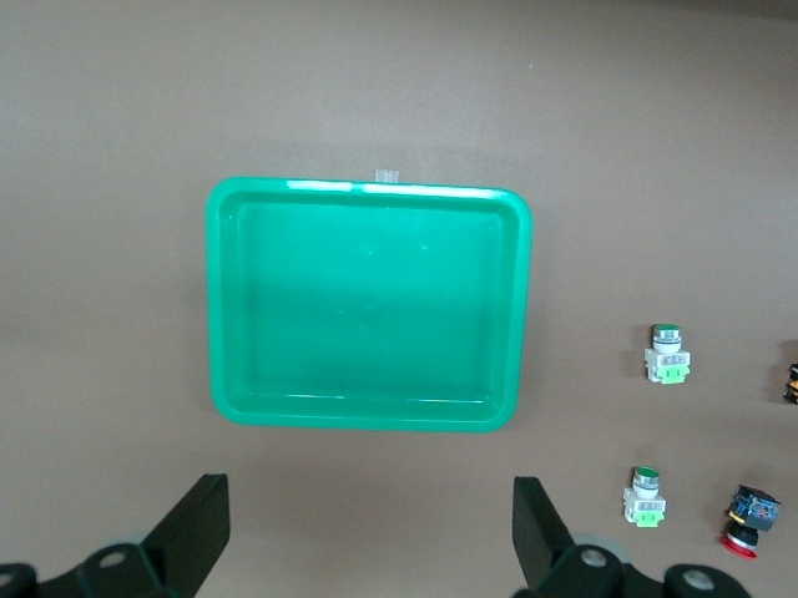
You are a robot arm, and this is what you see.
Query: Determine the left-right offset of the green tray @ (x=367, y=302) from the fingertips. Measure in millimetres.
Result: 30 millimetres left.
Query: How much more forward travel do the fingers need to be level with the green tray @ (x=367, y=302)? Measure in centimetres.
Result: 37.5 centimetres.
